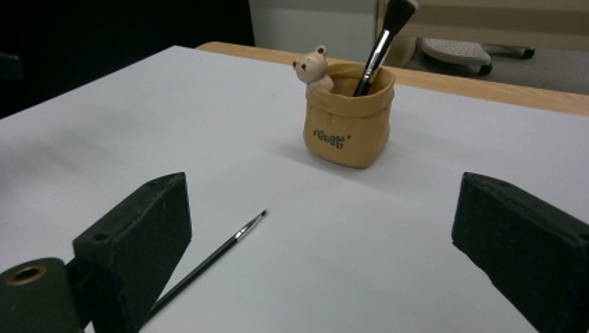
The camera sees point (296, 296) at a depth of 7.8 inches.
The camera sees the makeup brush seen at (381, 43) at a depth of 10.4 inches.
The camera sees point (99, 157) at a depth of 14.0 inches.
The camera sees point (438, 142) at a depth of 12.0 inches.
